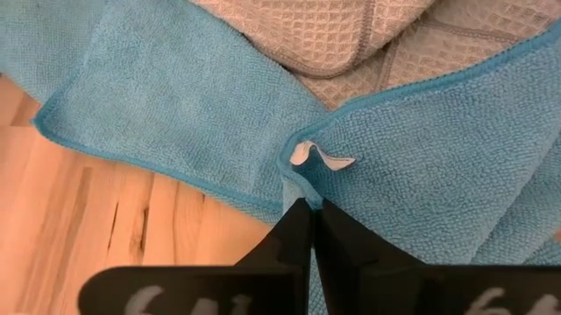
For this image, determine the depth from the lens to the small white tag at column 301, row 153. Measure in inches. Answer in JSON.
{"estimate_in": 5.6}
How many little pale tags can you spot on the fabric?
I can see one little pale tag.
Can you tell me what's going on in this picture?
Soft blue cloth with stitched edges is spread loosely over a light wooden surface, with a beige, grid-textured fabric near the top. A small pale tag sticks out by a blue edge. The dark gripper reaches in from the bottom, with its tip at the edge of the blue cloth.
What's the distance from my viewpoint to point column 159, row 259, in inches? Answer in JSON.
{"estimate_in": 6.5}
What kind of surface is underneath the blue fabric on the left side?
The blue fabric is lying on a light wooden surface.
